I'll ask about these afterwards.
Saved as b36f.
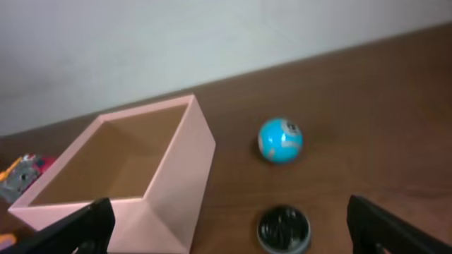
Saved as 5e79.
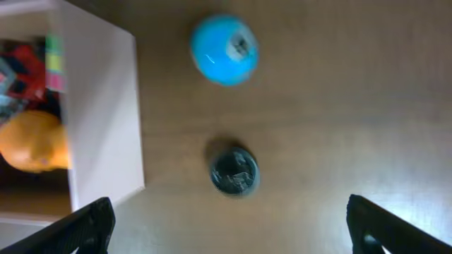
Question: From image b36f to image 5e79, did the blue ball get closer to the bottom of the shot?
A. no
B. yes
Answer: A.

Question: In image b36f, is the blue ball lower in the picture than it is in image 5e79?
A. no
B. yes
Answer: B.

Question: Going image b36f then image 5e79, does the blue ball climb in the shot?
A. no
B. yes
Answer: B.

